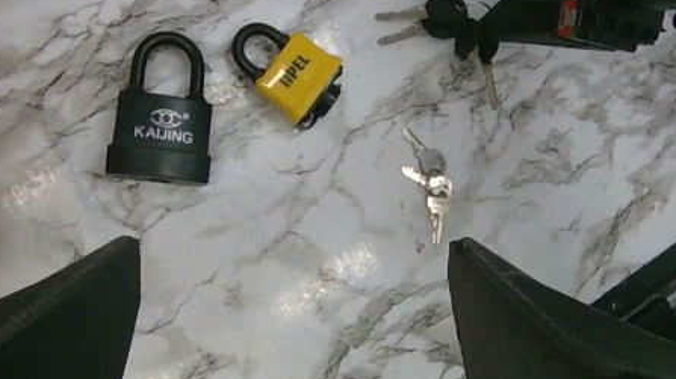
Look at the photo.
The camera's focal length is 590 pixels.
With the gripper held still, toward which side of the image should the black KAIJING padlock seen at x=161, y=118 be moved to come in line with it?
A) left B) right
B
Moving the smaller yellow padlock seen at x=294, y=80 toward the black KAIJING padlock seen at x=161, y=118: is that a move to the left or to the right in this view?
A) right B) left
B
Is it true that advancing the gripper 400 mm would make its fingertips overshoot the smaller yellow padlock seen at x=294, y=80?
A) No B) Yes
B
